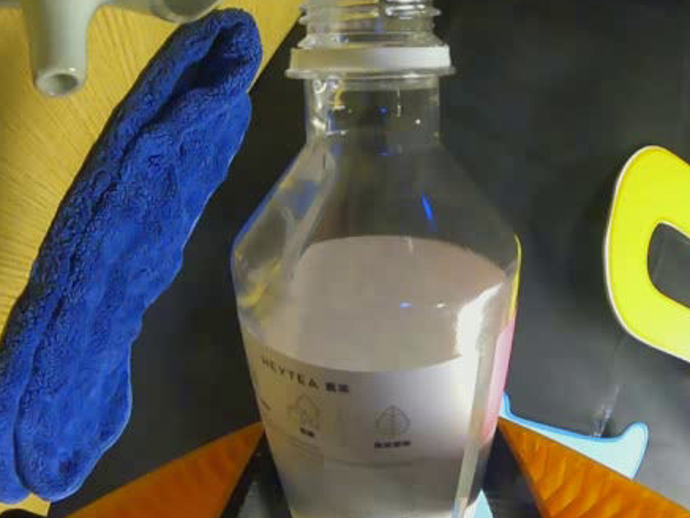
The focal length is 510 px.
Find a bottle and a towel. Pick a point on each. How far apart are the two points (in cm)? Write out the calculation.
Bottle: at (378, 251), depth ≈ 8.4 cm
Towel: at (54, 389), depth ≈ 23.5 cm
Difference in the image plane ≈ 22.4 cm
Depth difference = 23.5 − 8.4 = 15.1 cm
Distance = √(difference in the image plane² + depth difference²) = √(22.4² + 15.1²) = 27.0 cm
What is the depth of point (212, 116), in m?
0.303
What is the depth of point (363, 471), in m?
0.085
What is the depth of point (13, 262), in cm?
20.8
